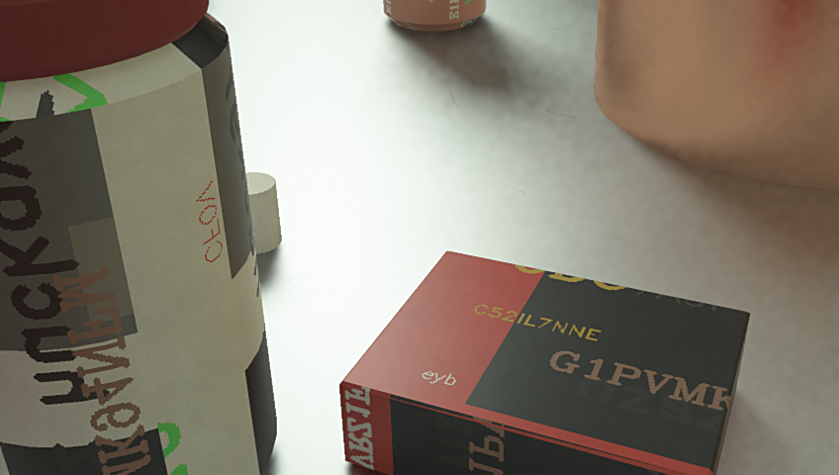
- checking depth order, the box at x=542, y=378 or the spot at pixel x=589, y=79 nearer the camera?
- the box at x=542, y=378
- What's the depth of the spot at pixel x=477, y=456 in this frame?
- about 216 mm
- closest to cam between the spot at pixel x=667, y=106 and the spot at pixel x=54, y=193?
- the spot at pixel x=54, y=193
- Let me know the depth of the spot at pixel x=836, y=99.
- about 344 mm
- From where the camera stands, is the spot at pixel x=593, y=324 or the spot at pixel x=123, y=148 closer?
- the spot at pixel x=123, y=148
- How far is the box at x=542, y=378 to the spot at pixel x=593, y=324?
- about 27 mm
